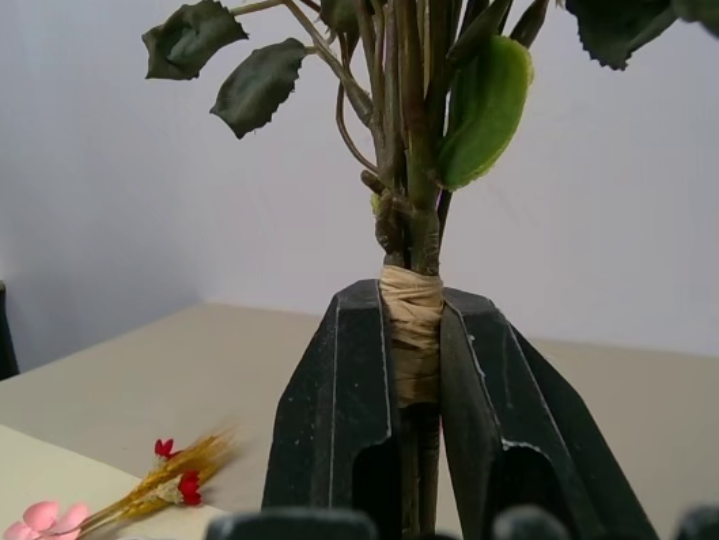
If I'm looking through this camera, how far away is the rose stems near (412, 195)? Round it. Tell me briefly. Along the camera's viewing axis, the rose stems near (412, 195) is 4 in out.
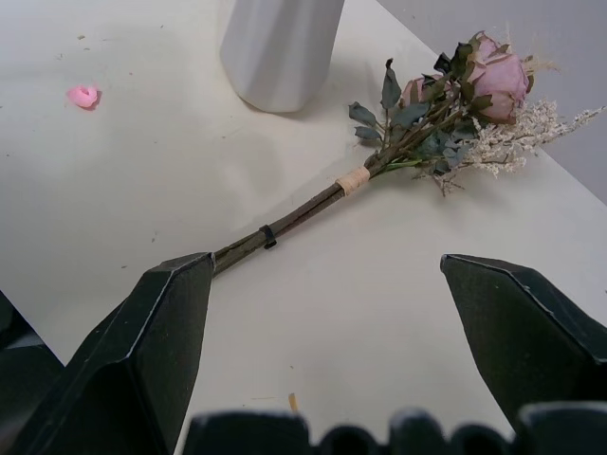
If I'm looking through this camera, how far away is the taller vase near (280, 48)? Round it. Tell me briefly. Along the camera's viewing axis, the taller vase near (280, 48) is 10 in out.
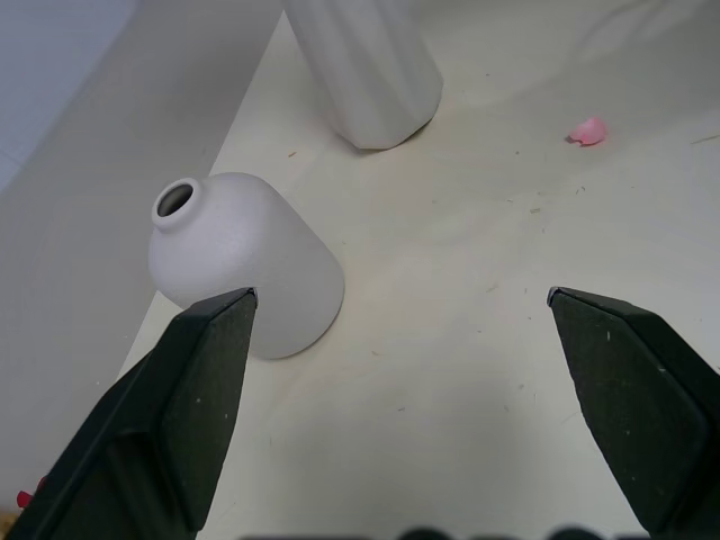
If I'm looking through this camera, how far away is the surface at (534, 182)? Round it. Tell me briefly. Along the camera's viewing axis, the surface at (534, 182) is 9 in out.
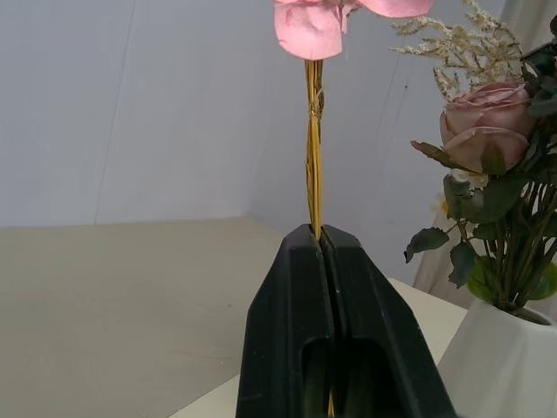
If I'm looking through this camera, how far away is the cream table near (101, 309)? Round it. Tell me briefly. Along the camera's viewing axis, the cream table near (101, 309) is 14 in out.
